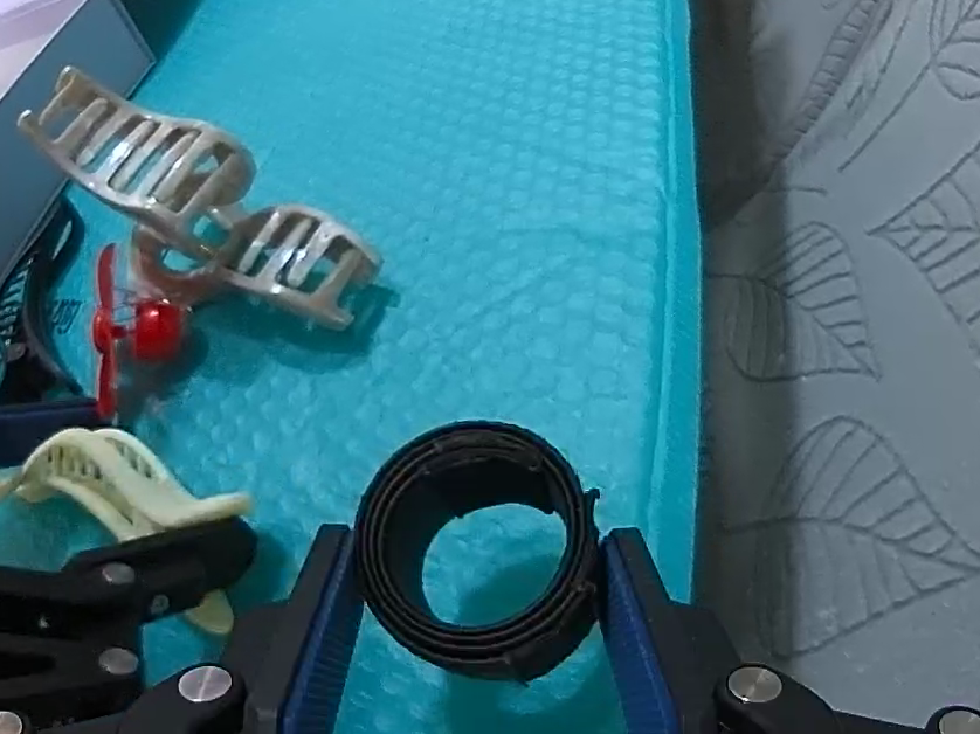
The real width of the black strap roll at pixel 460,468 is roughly 3.9 centimetres.
